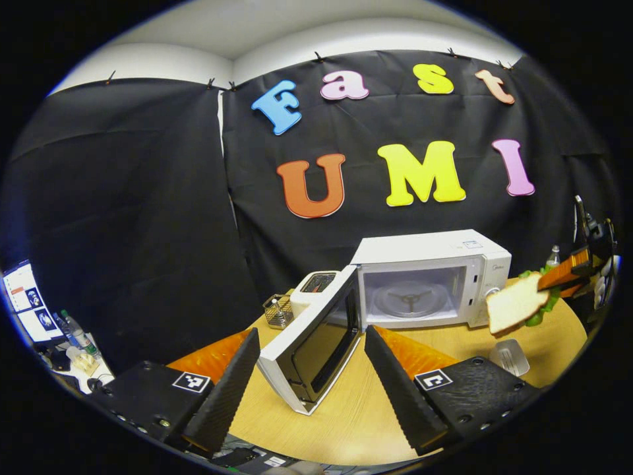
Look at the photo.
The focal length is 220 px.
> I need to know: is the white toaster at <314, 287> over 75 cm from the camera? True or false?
false
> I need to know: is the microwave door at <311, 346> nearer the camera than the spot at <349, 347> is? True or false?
true
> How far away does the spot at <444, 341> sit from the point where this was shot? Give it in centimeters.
It's roughly 41 cm from the lens.
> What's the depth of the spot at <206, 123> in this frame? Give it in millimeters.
The camera is 793 mm from the spot at <206, 123>.
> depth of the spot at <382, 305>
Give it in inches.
I'd estimate 23 in.
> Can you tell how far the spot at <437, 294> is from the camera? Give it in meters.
Its depth is about 0.56 m.
